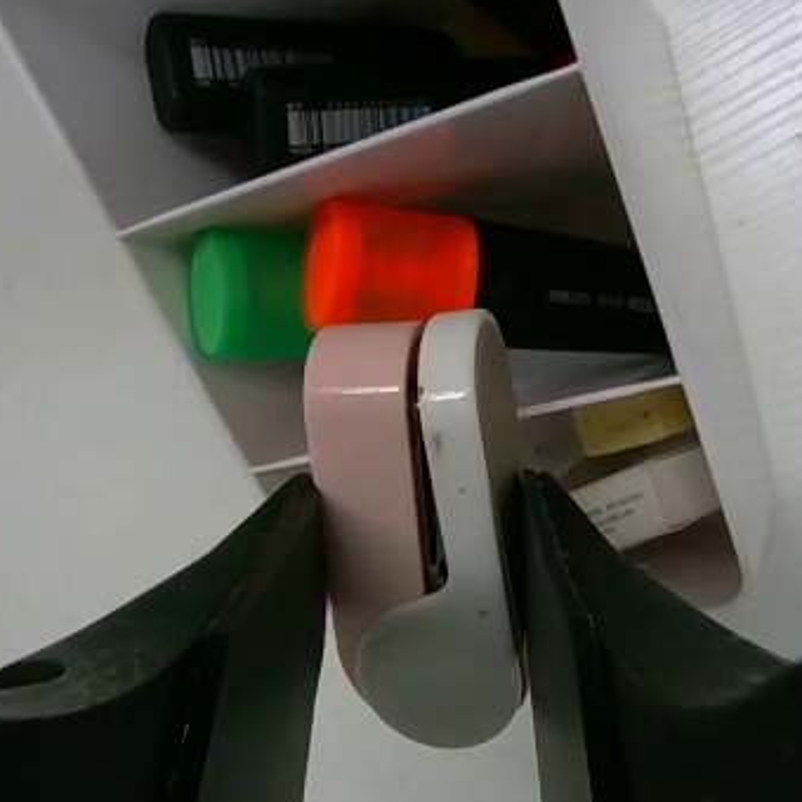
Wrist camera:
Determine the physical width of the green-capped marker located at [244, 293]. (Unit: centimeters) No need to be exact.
roughly 2 cm
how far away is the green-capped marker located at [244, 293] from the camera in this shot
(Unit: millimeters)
roughly 180 mm
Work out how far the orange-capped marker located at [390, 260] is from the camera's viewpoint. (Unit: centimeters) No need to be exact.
roughly 18 cm
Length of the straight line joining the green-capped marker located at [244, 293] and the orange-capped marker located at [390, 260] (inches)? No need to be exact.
roughly 1 in
